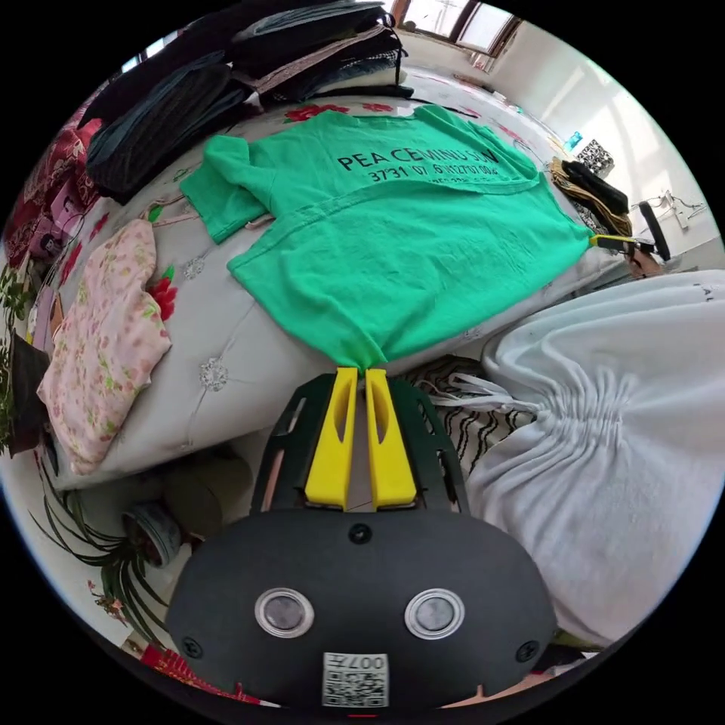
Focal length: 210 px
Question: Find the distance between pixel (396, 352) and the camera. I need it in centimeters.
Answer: 20.0 centimeters or so.

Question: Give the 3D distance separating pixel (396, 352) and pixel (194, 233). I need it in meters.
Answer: Straight line: 0.322 meters.

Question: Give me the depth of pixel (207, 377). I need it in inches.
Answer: Somewhere near 7.4 inches.

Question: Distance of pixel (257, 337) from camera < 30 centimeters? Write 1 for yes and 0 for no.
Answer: 1

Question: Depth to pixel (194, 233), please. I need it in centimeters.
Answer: Somewhere near 20.5 centimeters.

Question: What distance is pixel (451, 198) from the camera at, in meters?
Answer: It's 0.244 meters away.

